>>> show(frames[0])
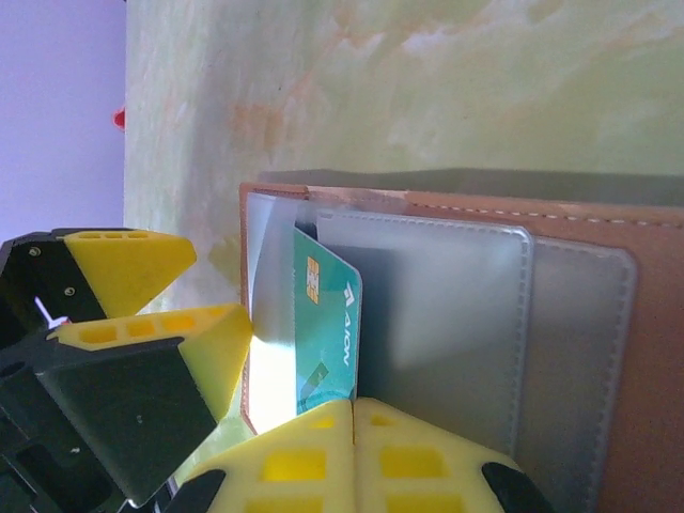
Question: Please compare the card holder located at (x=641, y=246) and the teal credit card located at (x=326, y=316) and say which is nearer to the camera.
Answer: The card holder

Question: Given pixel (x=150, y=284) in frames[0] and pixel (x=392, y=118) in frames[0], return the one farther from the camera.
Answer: Pixel (x=150, y=284) in frames[0]

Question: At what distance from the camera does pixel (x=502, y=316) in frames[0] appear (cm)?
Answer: About 7.8 centimetres

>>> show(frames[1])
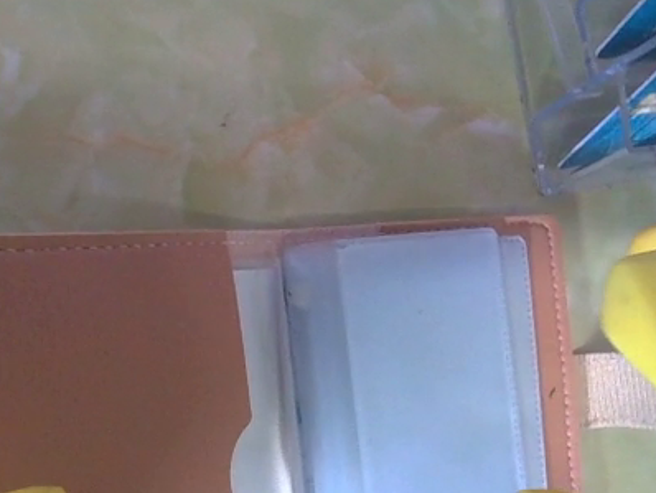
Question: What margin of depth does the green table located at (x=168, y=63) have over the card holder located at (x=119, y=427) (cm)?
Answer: About 2.9 centimetres

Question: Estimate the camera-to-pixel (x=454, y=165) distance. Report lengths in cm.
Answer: About 18.1 centimetres

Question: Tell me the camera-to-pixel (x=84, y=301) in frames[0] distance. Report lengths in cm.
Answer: About 21.4 centimetres

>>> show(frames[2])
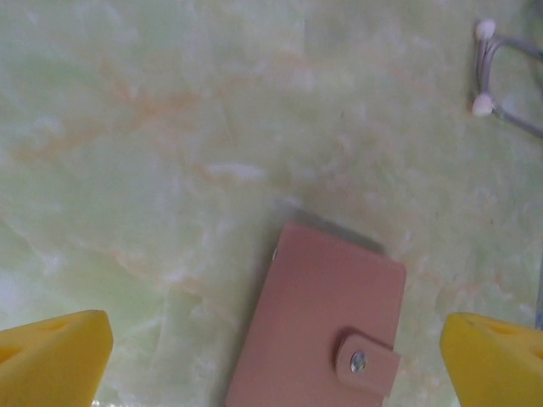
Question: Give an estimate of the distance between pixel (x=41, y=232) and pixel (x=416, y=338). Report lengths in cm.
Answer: About 20.2 centimetres

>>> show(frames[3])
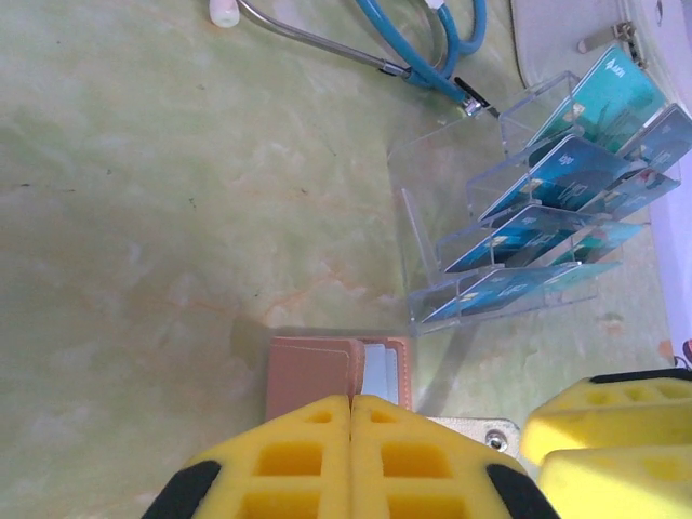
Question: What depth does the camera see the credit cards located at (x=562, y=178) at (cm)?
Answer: About 20.0 centimetres

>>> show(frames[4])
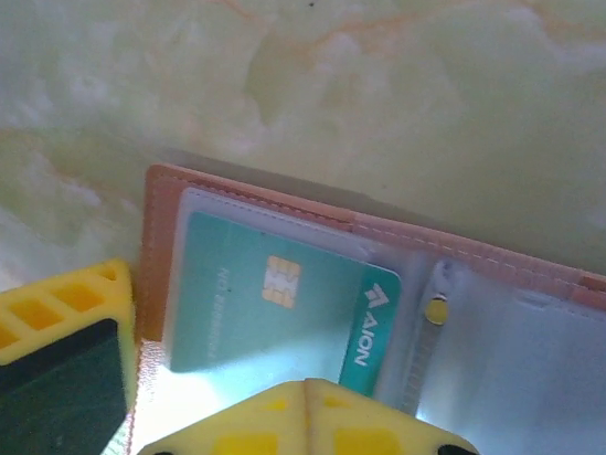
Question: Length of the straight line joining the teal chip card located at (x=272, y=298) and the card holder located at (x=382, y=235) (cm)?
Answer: About 3.1 centimetres

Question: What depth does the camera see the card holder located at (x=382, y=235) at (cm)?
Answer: About 9.3 centimetres

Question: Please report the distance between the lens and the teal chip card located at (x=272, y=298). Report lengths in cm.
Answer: About 10.4 centimetres

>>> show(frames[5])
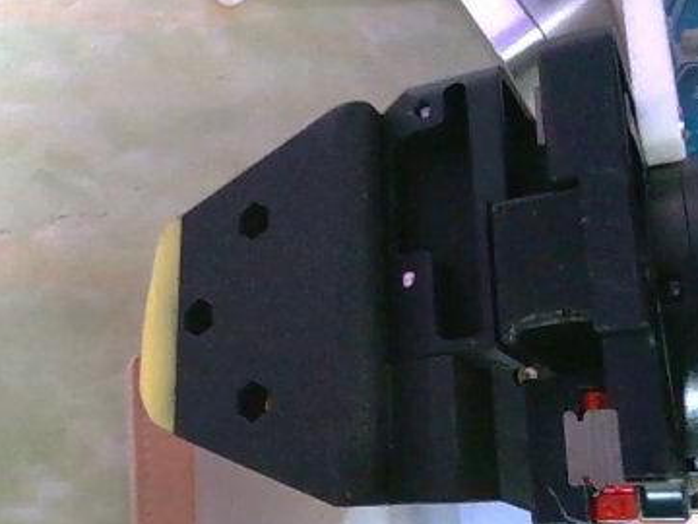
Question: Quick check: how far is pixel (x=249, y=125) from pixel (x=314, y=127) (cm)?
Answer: About 14.1 centimetres

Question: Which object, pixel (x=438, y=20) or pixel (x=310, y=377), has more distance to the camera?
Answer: Pixel (x=438, y=20)

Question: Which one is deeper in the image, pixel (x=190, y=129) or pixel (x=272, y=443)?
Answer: Pixel (x=190, y=129)

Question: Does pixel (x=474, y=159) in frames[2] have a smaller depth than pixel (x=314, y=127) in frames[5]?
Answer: No

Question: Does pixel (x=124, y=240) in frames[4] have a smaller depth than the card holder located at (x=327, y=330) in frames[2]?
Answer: Yes

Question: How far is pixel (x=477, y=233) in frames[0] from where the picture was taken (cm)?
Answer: About 8.1 centimetres

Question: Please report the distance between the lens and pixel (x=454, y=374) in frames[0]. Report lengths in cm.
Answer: About 8.7 centimetres

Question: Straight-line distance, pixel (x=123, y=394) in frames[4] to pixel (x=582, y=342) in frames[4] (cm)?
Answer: About 10.4 centimetres

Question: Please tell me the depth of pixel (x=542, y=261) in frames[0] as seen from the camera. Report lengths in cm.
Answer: About 7.2 centimetres

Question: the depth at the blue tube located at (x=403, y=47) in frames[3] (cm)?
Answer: About 23.6 centimetres

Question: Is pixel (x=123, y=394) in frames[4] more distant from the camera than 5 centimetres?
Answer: Yes

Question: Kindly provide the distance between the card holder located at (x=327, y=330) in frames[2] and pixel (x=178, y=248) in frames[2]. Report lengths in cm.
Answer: About 7.9 centimetres

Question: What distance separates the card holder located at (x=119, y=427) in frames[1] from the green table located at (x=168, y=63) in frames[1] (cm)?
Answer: About 8.3 centimetres

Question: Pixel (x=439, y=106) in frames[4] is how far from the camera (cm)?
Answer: About 8.8 centimetres

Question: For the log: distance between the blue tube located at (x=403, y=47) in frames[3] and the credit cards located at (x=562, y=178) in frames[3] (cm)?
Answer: About 11.3 centimetres

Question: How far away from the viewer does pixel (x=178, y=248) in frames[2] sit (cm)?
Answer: About 14.8 centimetres

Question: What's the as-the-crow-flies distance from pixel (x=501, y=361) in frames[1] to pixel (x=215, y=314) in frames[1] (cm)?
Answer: About 8.1 centimetres

